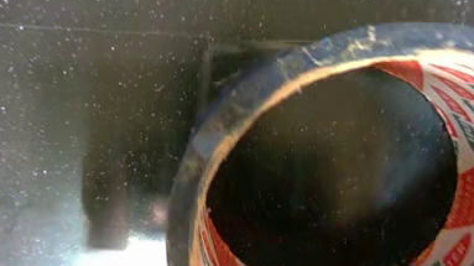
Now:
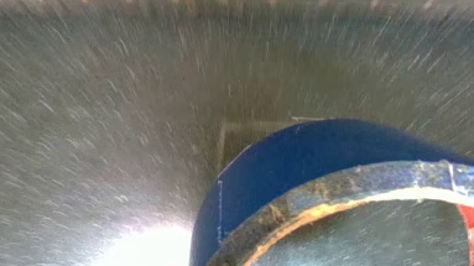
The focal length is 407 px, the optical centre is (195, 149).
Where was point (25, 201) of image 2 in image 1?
out of view
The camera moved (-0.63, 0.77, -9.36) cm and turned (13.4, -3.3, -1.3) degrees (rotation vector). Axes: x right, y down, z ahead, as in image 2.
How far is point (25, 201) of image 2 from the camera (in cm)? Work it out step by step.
Same point in image 1: out of view, so can't triangulate
Depth by eye ≈ 23.2 cm
